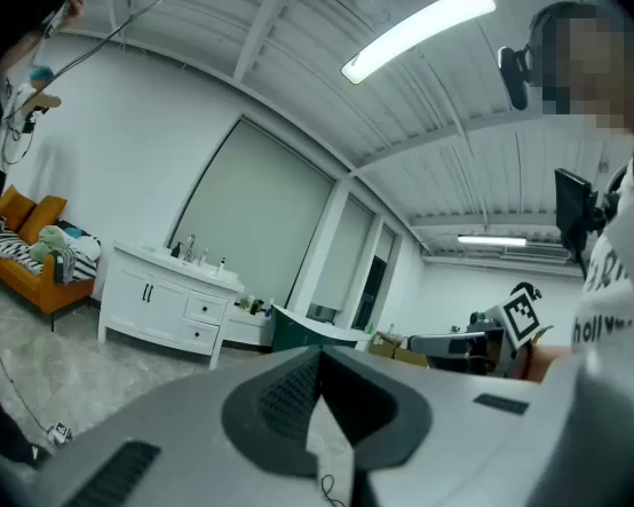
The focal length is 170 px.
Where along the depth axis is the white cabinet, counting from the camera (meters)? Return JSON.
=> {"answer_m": 1.00}
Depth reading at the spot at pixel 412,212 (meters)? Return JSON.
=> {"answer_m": 3.06}
